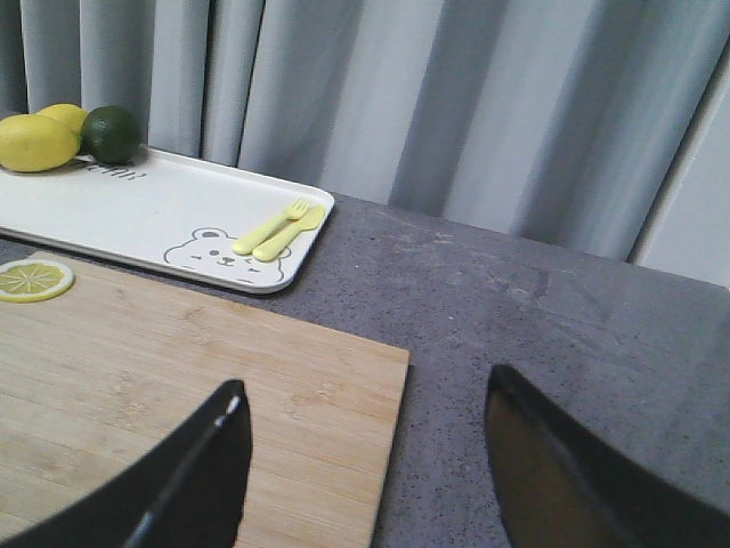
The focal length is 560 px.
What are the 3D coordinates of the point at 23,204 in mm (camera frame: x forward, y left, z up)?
(560, 334, 55)

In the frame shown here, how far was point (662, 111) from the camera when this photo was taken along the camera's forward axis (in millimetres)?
661

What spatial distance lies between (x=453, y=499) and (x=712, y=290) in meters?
0.536

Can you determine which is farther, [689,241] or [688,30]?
[689,241]

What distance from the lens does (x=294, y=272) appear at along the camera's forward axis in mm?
529

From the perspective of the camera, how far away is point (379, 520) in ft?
1.066

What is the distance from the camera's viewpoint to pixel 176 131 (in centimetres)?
78.1

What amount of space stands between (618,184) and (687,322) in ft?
0.632

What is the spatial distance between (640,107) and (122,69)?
26.79 inches

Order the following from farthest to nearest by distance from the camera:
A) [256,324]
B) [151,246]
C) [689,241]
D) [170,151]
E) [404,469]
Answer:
[170,151], [689,241], [151,246], [256,324], [404,469]

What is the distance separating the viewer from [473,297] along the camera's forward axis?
583 millimetres

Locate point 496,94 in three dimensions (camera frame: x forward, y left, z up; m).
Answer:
(0.715, -0.172, 0.211)

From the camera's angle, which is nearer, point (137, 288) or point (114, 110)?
point (137, 288)

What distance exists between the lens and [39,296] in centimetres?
41.9

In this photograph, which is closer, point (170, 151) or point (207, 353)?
point (207, 353)

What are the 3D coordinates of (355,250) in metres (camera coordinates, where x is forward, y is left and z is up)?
(0.623, 0.007, 0.011)

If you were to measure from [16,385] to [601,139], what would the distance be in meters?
0.672

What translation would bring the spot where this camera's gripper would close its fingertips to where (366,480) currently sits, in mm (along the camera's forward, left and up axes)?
(212, 0, -96)

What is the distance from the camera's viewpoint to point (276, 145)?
30.97 inches

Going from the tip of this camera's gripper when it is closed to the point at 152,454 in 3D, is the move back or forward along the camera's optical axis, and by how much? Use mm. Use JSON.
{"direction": "back", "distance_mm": 32}

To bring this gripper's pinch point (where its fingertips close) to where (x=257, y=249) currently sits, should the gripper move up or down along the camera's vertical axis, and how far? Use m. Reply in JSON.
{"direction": "up", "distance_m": 0.043}

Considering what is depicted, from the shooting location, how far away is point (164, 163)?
0.729m

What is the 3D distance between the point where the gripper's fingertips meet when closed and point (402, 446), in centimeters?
27.8

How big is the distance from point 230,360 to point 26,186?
0.358m

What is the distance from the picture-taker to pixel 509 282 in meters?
0.627

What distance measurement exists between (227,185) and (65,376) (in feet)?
1.263

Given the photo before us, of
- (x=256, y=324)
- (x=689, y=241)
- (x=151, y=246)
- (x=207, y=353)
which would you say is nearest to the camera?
(x=207, y=353)
